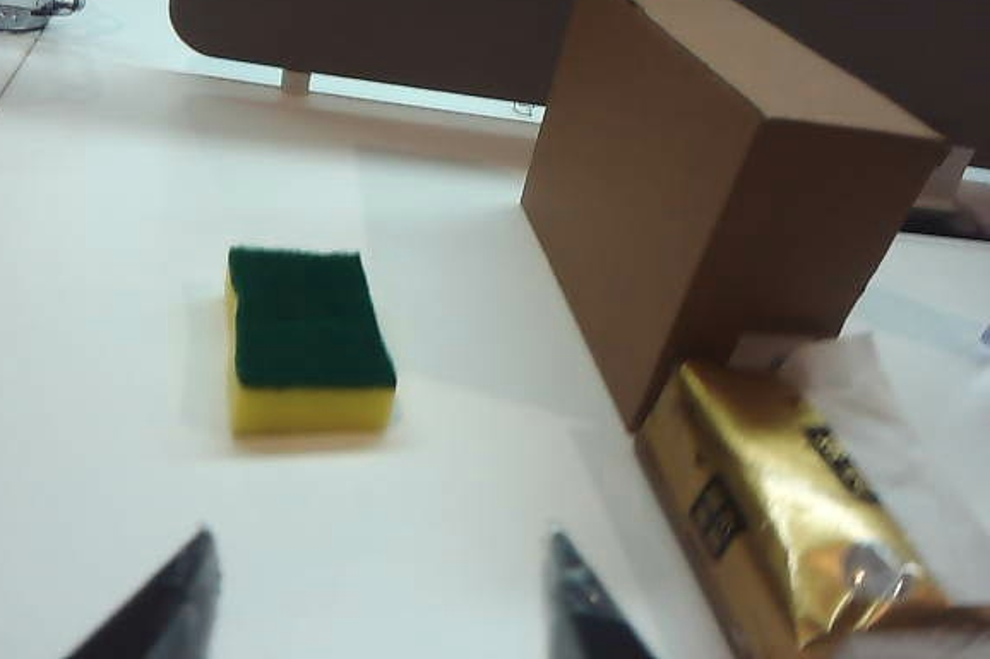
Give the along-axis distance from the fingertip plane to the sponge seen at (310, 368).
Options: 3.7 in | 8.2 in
8.2 in
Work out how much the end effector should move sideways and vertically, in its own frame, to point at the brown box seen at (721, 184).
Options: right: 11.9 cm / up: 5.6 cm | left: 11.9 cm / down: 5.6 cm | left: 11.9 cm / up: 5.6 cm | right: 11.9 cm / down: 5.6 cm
right: 11.9 cm / down: 5.6 cm
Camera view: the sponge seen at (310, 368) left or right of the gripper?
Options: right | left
left
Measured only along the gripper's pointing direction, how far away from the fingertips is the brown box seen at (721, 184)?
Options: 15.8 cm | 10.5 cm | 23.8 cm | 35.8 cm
23.8 cm
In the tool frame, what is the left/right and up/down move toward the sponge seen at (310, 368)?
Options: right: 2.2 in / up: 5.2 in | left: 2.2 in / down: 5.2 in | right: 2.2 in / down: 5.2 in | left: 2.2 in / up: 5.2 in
left: 2.2 in / down: 5.2 in
